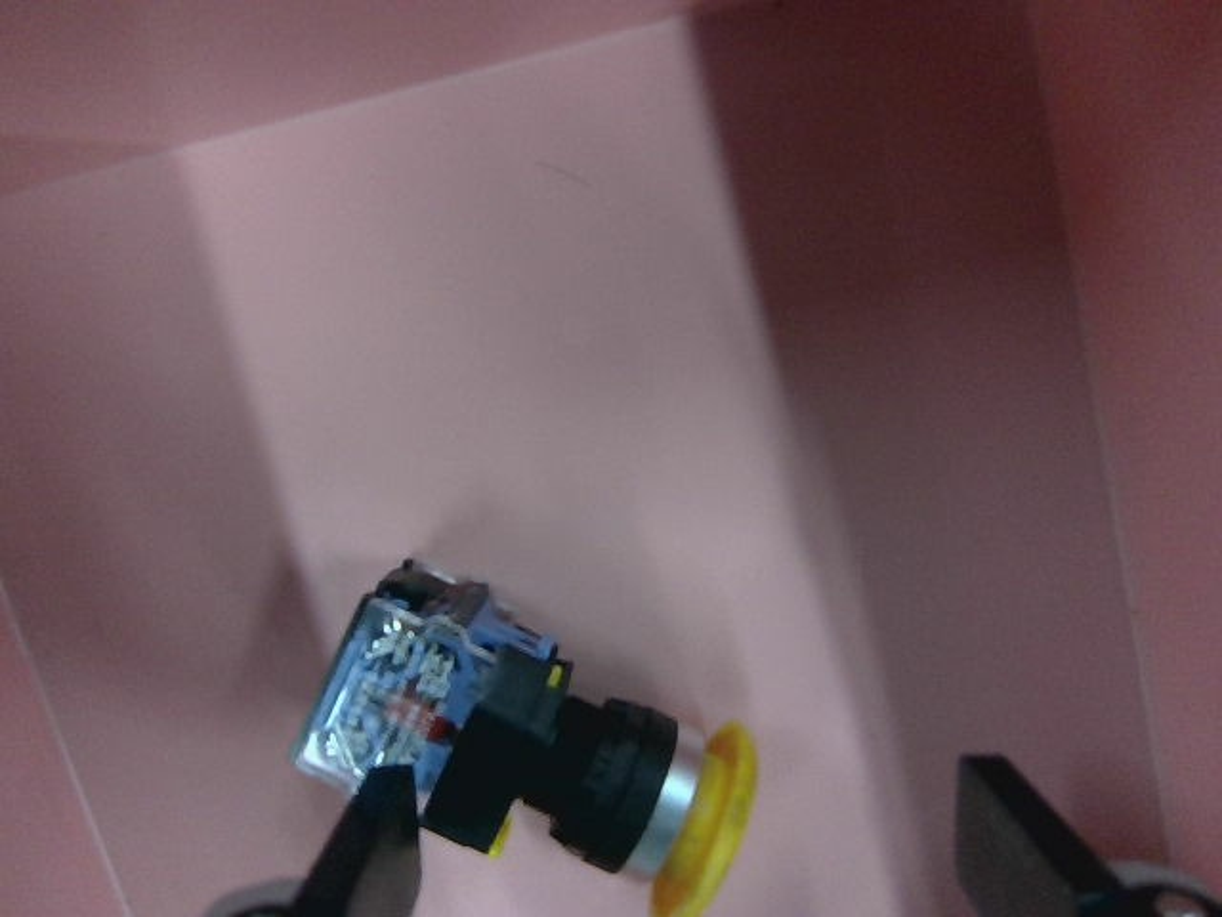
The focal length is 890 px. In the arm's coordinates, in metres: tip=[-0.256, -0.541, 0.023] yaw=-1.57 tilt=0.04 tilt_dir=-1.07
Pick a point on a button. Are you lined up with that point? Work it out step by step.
Button: pixel (535, 747)
Going straight down, the gripper lands at: (680, 780)
Offset right in the image: about -0.026 m
Offset up in the image: about 0.010 m
Image right, in the arm's axes = (cos(yaw), sin(yaw)) = (cos(-1.57), sin(-1.57)) = (0.001, -1.000)
Image up, in the arm's axes = (-sin(yaw), cos(yaw)) = (1.000, 0.001)
Move = offset right * image right + offset up * image up = -0.026 * (0.001, -1.000) + 0.010 * (1.000, 0.001) = (0.010, 0.026) m
New position = tip + move = (-0.256, -0.541) + (0.010, 0.026) = (-0.246, -0.515) m
Length of the move = sqrt(0.010^2 + 0.026^2) = 0.028 m
Lined up (within 0.02 m)? 0.028 >= 0.02, so no
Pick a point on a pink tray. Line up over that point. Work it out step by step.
Pink tray: pixel (478, 325)
Going straight down, the gripper lands at: (680, 780)
Offset right in the image: about -0.036 m
Offset up in the image: about 0.083 m
Image right, in the arm's axes = (cos(yaw), sin(yaw)) = (cos(-1.57), sin(-1.57)) = (0.001, -1.000)
Image up, in the arm's axes = (-sin(yaw), cos(yaw)) = (1.000, 0.001)
Move = offset right * image right + offset up * image up = -0.036 * (0.001, -1.000) + 0.083 * (1.000, 0.001) = (0.083, 0.036) m
New position = tip + move = (-0.256, -0.541) + (0.083, 0.036) = (-0.173, -0.505) m
Length of the move = sqrt(0.083^2 + 0.036^2) = 0.090 m
Lined up before moving (within 0.02 m)? 0.090 >= 0.02, so no
